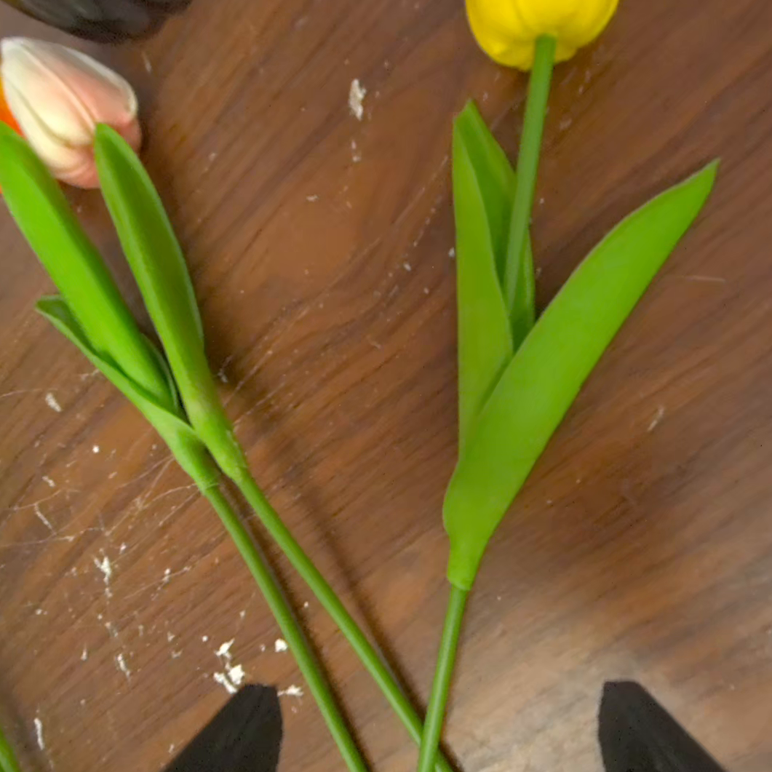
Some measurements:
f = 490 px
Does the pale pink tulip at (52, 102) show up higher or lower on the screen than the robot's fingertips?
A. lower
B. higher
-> B
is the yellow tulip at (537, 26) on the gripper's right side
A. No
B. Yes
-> B
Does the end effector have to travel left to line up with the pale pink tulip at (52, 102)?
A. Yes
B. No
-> A
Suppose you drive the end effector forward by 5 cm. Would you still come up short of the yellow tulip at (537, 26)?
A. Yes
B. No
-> A
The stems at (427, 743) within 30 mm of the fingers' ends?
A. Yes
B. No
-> B
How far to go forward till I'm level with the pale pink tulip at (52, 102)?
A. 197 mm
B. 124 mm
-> B
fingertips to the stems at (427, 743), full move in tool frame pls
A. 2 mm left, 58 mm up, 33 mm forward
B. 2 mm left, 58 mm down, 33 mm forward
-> B
